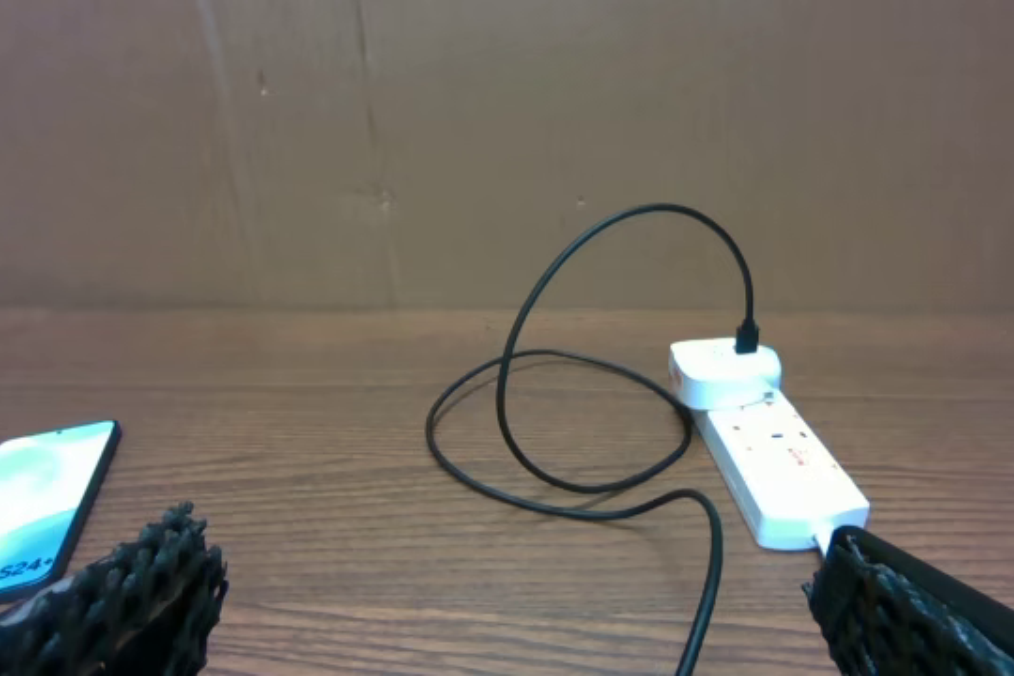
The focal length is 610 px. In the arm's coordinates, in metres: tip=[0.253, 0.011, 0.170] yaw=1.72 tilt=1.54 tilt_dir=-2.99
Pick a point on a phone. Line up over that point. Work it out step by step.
Phone: at (4, 537)
Where the gripper would land: below the image
Error right in the image: about -0.301 m
Error up in the image: about 0.184 m
Image right, in the arm's axes = (cos(yaw), sin(yaw)) = (cos(1.72), sin(1.72)) = (-0.149, 0.989)
Image up, in the arm's axes = (-sin(yaw), cos(yaw)) = (-0.989, -0.149)
Move = error right * image right + error up * image up = -0.301 * (-0.149, 0.989) + 0.184 * (-0.989, -0.149) = (-0.137, -0.325) m
Target = tip + move = (0.253, 0.011) + (-0.137, -0.325) = (0.116, -0.314) m
Distance to move = sqrt((-0.137)^2 + (-0.325)^2) = 0.353 m
Lined up before moving (within 0.02 m)? 0.353 >= 0.02, so no
